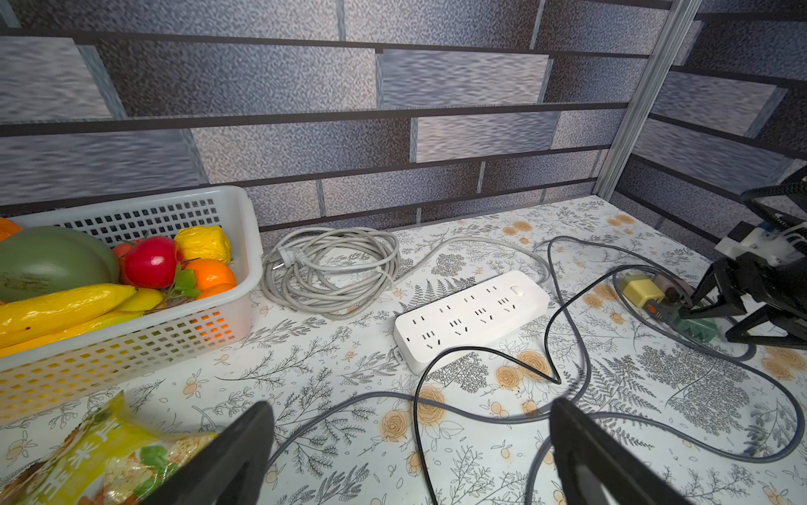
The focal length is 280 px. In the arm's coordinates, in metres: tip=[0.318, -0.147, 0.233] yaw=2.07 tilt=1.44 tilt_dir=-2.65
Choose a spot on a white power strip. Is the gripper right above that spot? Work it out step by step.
White power strip: pixel (475, 316)
Going straight down, the gripper lands: below the picture
Gap right in the picture ≈ 0.099 m
Gap up in the picture ≈ 0.218 m
Picture right, in the arm's axes = (cos(yaw), sin(yaw)) = (cos(2.07), sin(2.07)) = (-0.479, 0.878)
Picture up, in the arm's axes = (-sin(yaw), cos(yaw)) = (-0.878, -0.479)
Move = gap right · picture right + gap up · picture up = 0.099 · (-0.479, 0.878) + 0.218 · (-0.878, -0.479) = (-0.239, -0.018) m
Target = tip + move = (0.318, -0.147) + (-0.239, -0.018) = (0.079, -0.165) m
Distance to move = √((-0.239)² + (-0.018)²) = 0.240 m
Lined up (within 0.02 m)? 0.240 ≥ 0.02, so no
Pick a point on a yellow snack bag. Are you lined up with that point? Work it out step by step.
Yellow snack bag: pixel (113, 460)
Going straight down, the gripper lands: below the picture
Gap right in the picture ≈ -0.229 m
Gap up in the picture ≈ 0.050 m
Picture right, in the arm's axes = (cos(yaw), sin(yaw)) = (cos(2.07), sin(2.07)) = (-0.479, 0.878)
Picture up, in the arm's axes = (-sin(yaw), cos(yaw)) = (-0.878, -0.479)
Move = gap right · picture right + gap up · picture up = -0.229 · (-0.479, 0.878) + 0.050 · (-0.878, -0.479) = (0.066, -0.225) m
Target = tip + move = (0.318, -0.147) + (0.066, -0.225) = (0.384, -0.372) m
Distance to move = √(0.066² + (-0.225)²) = 0.234 m
Lined up (within 0.02 m)? 0.234 ≥ 0.02, so no
